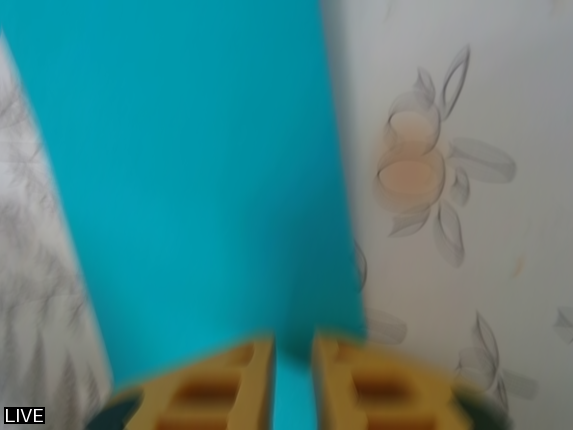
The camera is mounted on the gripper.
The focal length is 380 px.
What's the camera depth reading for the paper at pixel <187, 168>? 97 millimeters
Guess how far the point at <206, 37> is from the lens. 85 millimeters
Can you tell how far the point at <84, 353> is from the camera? 144 millimeters
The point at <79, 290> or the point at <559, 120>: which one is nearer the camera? the point at <559, 120>
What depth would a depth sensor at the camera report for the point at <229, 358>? 78 millimeters
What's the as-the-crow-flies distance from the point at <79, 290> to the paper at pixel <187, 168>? 72 millimeters
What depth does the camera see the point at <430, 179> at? 71 millimeters
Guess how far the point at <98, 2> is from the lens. 97 millimeters
